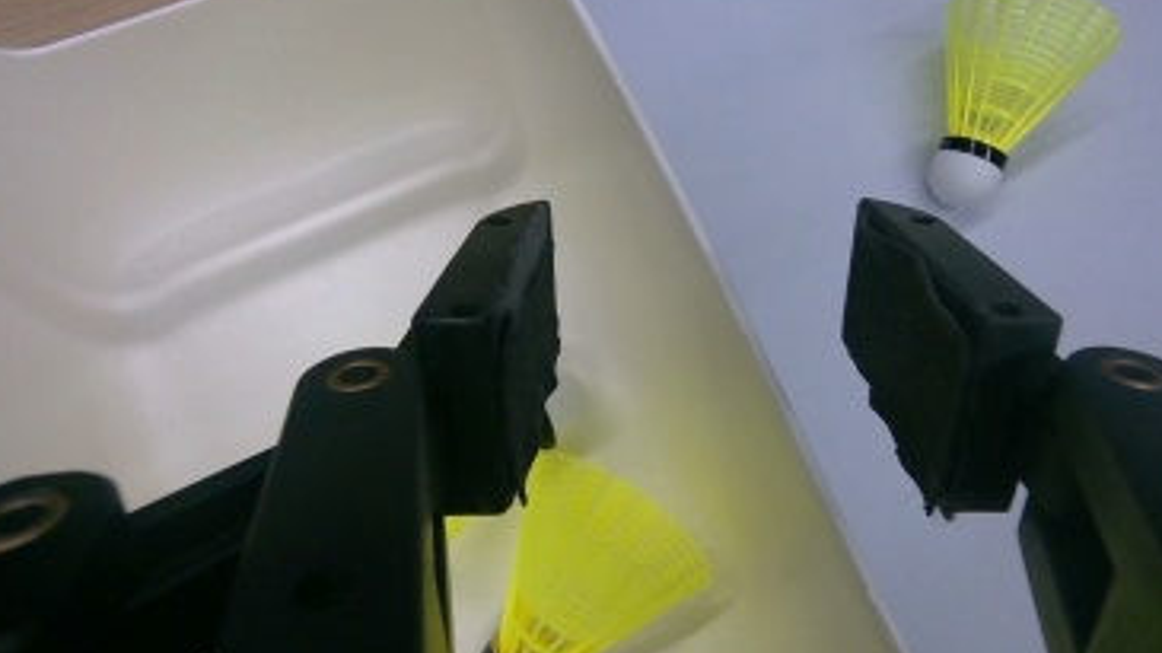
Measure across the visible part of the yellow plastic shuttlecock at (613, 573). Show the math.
Physical span: about 5.9 cm
Opposite edges: (517, 554), (701, 591)
Span in pixels = sqrt((701 - 517)^2 + (591 - 554)^2) = 188 px
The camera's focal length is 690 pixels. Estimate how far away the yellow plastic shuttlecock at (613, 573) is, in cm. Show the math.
Depth = focal length * physical span / span in pixels = 690 * 5.9 / 188 = 21.7 cm
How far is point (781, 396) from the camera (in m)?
0.262
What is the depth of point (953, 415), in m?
0.080
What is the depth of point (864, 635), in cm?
24.0
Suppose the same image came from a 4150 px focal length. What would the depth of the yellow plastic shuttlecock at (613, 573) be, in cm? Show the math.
Depth = focal length * physical span / span in pixels = 4150 * 5.9 / 188 = 130.2 cm
